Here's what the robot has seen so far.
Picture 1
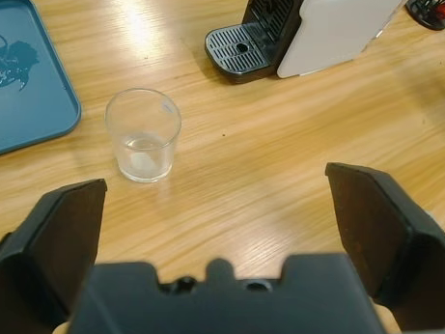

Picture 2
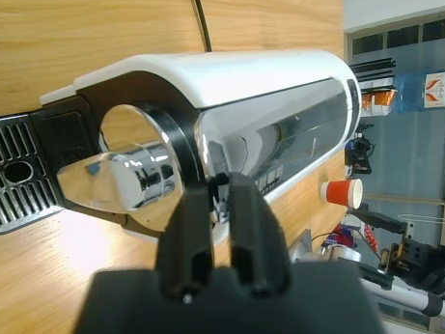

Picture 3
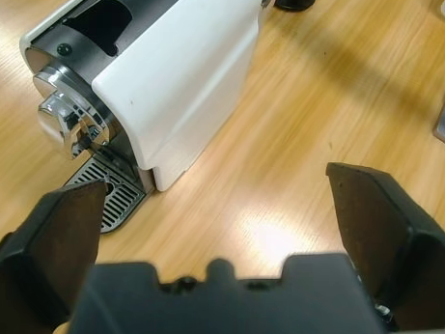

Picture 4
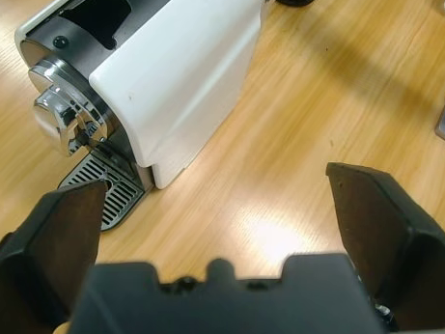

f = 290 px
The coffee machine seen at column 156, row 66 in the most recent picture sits 203 millimetres from the camera.
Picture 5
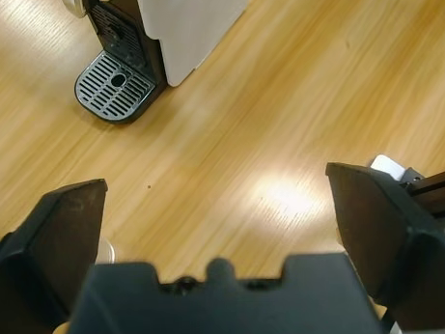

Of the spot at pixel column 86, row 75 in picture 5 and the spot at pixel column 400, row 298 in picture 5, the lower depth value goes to the spot at pixel column 400, row 298 in picture 5.
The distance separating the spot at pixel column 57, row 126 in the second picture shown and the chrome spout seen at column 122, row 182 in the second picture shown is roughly 110 millimetres.
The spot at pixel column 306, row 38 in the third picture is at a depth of 527 millimetres.
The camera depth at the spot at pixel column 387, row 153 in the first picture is 452 millimetres.
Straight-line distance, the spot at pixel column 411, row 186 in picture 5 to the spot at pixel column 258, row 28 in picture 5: 296 millimetres.
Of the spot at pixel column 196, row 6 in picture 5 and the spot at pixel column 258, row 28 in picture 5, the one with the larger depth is the spot at pixel column 258, row 28 in picture 5.
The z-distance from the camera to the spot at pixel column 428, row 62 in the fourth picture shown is 542 millimetres.
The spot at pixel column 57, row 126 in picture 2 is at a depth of 200 millimetres.
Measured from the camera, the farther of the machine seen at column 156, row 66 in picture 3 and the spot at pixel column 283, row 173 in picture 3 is the spot at pixel column 283, row 173 in picture 3.
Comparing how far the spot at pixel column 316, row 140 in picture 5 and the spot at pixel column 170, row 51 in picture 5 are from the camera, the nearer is the spot at pixel column 170, row 51 in picture 5.
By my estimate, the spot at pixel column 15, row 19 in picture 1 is 399 millimetres from the camera.
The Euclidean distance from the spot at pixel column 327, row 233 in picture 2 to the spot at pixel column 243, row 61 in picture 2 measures 792 millimetres.
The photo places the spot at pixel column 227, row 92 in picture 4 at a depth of 348 millimetres.
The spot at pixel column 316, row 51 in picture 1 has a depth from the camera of 441 millimetres.
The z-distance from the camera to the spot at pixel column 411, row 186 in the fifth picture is 336 millimetres.
